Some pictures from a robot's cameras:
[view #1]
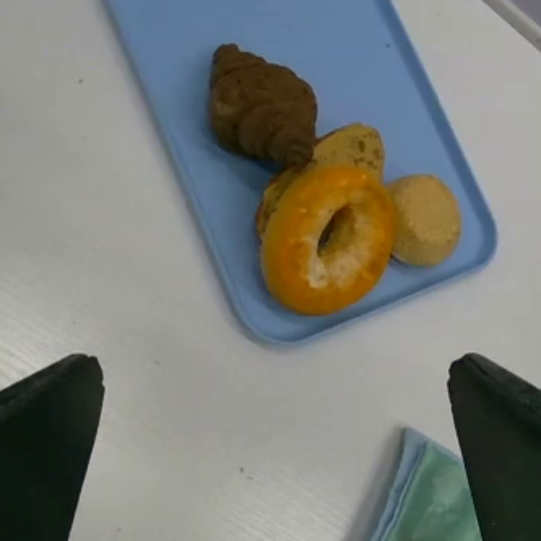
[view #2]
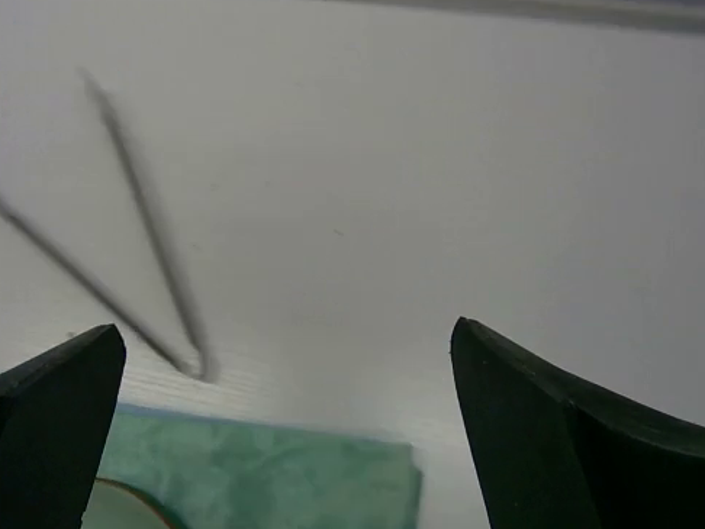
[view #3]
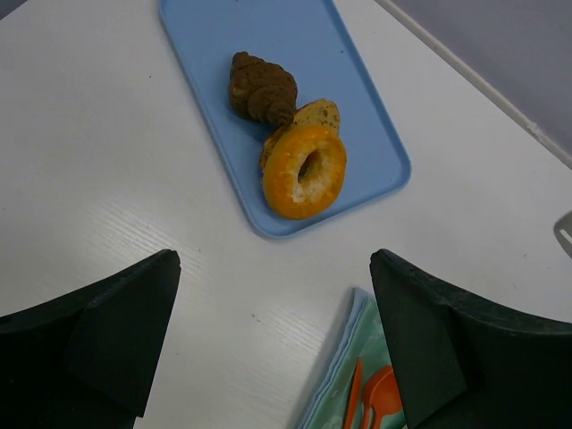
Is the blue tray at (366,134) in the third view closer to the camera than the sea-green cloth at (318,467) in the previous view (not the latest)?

No

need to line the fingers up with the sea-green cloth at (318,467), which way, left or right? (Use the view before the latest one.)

right

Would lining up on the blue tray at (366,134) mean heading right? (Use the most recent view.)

Yes

